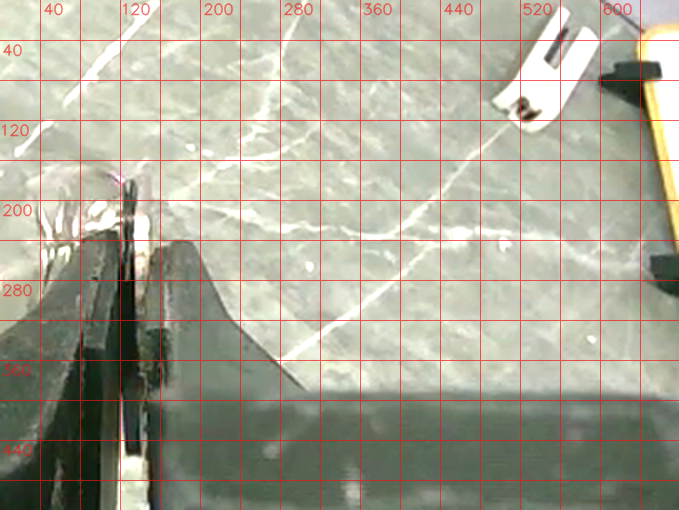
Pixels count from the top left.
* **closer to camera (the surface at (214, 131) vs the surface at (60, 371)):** the surface at (60, 371)
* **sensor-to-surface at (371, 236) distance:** 57 cm
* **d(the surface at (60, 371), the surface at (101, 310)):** 2 cm
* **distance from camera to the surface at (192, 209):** 52 cm
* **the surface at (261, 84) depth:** 58 cm
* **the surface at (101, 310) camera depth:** 11 cm
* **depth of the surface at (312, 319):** 53 cm
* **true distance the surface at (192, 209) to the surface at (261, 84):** 10 cm
